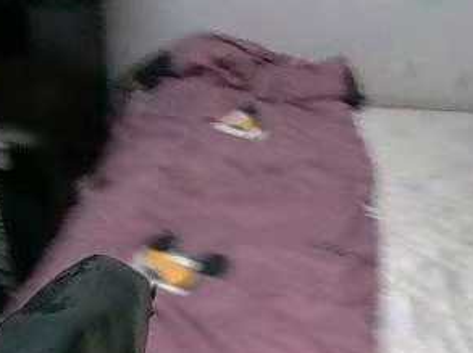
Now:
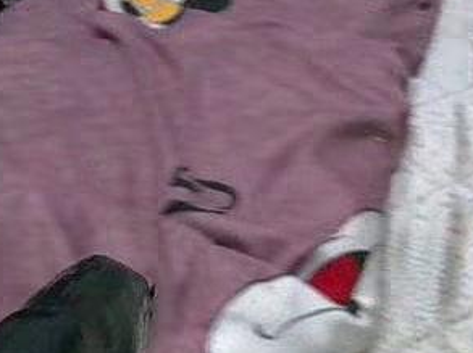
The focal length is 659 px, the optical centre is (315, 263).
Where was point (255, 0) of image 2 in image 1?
[250, 266]
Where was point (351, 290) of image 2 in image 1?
out of view
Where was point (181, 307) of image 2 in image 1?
out of view
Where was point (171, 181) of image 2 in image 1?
out of view
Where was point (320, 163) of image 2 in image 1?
out of view
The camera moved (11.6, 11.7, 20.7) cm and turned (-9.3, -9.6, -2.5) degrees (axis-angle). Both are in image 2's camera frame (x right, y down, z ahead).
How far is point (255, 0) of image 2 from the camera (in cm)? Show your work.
Same point in image 1: (250, 266)
Lens distortion: small
Without the rotation = (250, 266) rotated by (9.3, 9.6, 2.5) degrees = (363, 158)
Disparity in y = 158 - 0 = 158 px
Pixels from centre = 158 - 263 = -105 px
Depth = (focal length * move down - pixels from centre * move ahead) / disparity = (659 * 11.7 - (-105) * 20.7) / 158 = (7710.3 - (-2173.5)) / 158 = 9883.8 / 158 = 62.6 cm
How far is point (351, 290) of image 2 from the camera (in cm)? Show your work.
Same point in image 1: out of view, so can't triangulate
Depth by eye: about 31.8 cm
